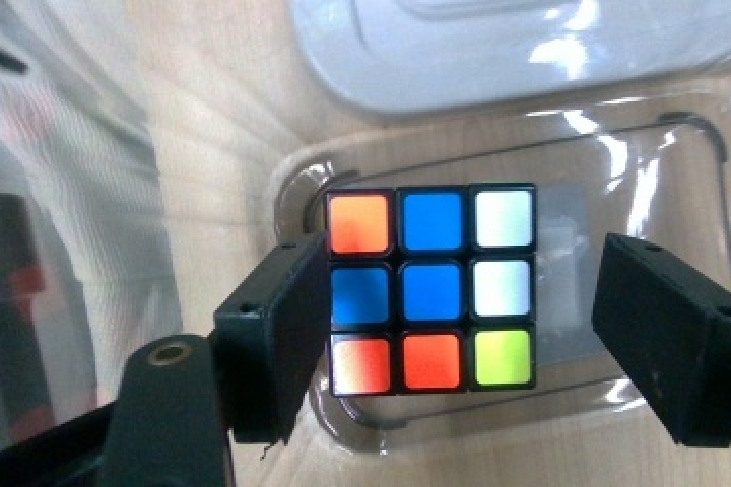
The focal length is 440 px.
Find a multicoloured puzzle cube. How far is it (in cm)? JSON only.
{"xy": [431, 291], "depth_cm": 13.9}
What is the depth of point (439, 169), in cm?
17.5
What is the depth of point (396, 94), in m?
0.174
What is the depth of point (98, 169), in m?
0.177
